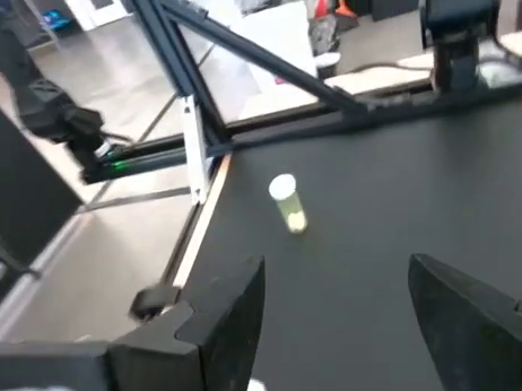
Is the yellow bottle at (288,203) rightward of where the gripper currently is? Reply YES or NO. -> NO
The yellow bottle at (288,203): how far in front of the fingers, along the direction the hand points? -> ~10.2 inches
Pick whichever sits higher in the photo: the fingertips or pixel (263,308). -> the fingertips
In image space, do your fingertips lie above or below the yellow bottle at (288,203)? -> below
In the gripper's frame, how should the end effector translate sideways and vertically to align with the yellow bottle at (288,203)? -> left 0.9 inches, then down 3.0 inches
